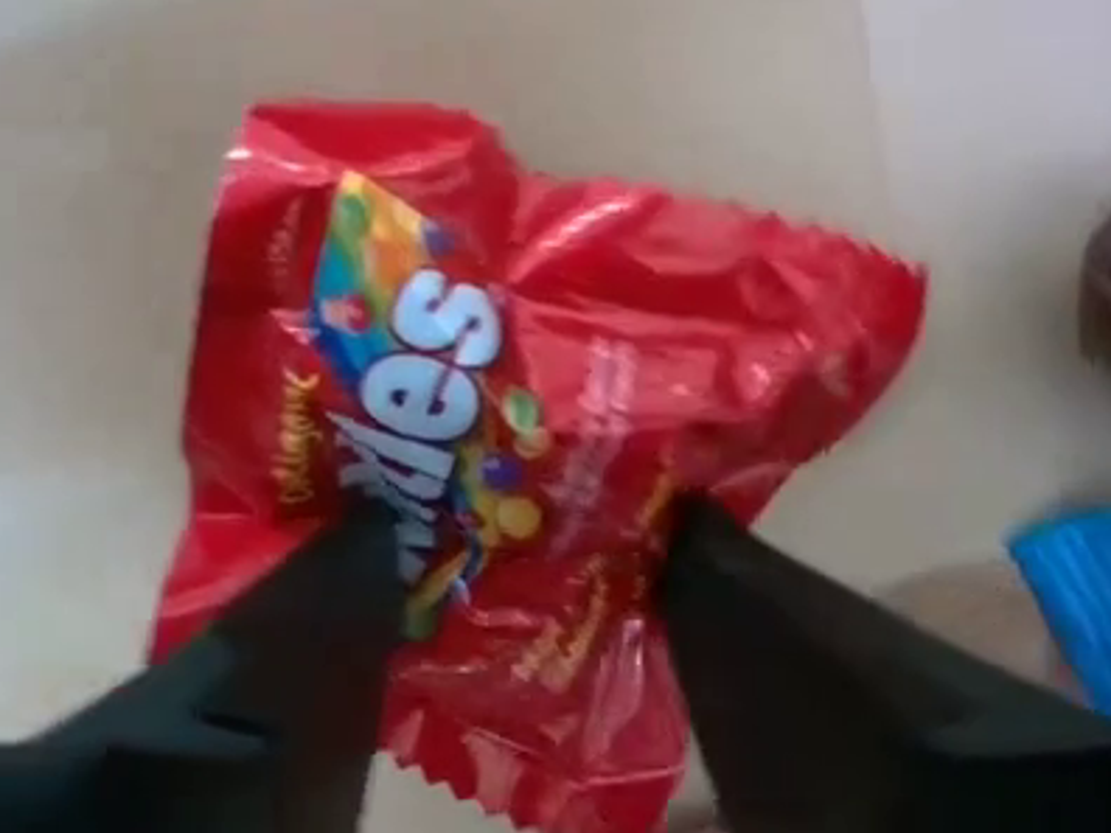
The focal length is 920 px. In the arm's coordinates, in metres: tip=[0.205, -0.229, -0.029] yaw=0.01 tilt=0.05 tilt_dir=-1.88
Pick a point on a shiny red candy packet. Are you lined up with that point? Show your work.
Shiny red candy packet: pixel (517, 349)
Where the gripper would land: (550, 555)
Offset right in the picture ≈ -0.006 m
Offset up in the picture ≈ 0.035 m
Picture right, in the arm's axes = (cos(yaw), sin(yaw)) = (cos(0.01), sin(0.01)) = (1.000, 0.010)
Picture up, in the arm's axes = (-sin(yaw), cos(yaw)) = (-0.010, 1.000)
Move = offset right × picture right + offset up × picture up = -0.006 × (1.000, 0.010) + 0.035 × (-0.010, 1.000) = (-0.006, 0.035) m
New position = tip + move = (0.205, -0.229) + (-0.006, 0.035) = (0.199, -0.194) m
Length of the move = √((-0.006)² + 0.035²) = 0.036 m
Lined up (within 0.02 m)? 0.036 ≥ 0.02, so no
